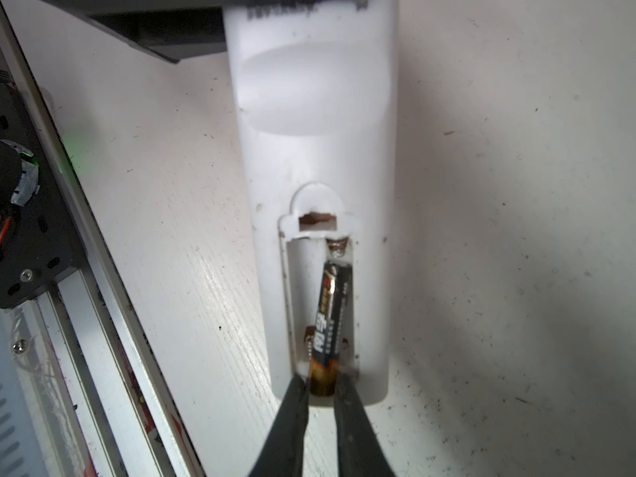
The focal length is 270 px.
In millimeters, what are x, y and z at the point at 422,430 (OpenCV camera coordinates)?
(70, 120, 179)

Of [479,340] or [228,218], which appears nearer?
[479,340]

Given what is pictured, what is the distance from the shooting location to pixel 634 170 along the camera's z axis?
19.8cm

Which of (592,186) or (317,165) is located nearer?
(317,165)

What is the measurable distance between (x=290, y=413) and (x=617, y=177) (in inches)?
10.98

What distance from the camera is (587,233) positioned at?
0.193m

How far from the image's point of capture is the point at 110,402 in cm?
20.1

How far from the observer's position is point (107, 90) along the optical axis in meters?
0.257

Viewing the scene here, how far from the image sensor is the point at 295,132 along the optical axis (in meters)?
0.078

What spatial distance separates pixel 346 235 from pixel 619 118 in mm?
274

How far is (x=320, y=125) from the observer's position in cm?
7.7

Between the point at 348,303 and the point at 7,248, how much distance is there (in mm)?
293

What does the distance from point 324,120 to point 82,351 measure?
0.255 m

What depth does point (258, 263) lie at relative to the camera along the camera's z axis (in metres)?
0.091

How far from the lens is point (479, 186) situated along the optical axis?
20.6cm

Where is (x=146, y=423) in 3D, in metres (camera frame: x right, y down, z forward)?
(-0.126, 0.128, 0.201)

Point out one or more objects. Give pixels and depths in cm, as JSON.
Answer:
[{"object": "small black cylindrical battery", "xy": [328, 314], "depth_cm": 9.0}, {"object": "metal spring", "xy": [338, 247], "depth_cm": 9.1}, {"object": "remote control", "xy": [313, 123], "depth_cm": 7.7}]

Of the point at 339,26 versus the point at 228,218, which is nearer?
the point at 339,26
